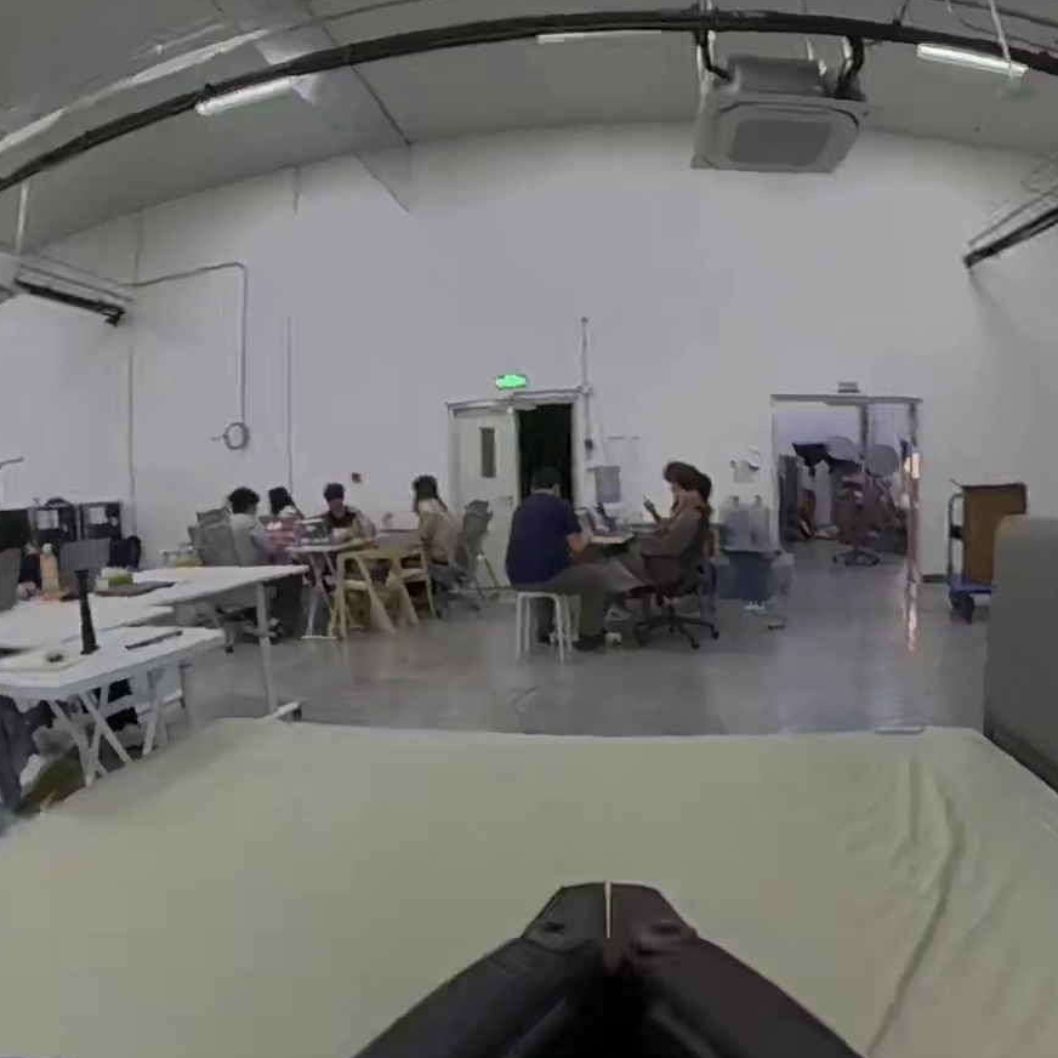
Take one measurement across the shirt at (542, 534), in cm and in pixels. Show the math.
Actual size ≈ 58.7 cm
Edge pixels: (530, 585), (553, 493)
Size in pixels = √((553 - 530)² + (585 - 493)²) = 95 px
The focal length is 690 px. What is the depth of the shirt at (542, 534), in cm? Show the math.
Distance from the camera = focal length × actual size / size in pixels = 690 × 58.7 / 95 = 426.3 cm
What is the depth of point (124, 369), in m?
7.36
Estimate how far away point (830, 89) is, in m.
3.20
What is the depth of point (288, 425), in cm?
733.5
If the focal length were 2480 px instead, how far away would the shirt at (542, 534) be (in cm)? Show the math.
Distance from the camera = focal length × actual size / size in pixels = 2480 × 58.7 / 95 = 1532.4 cm
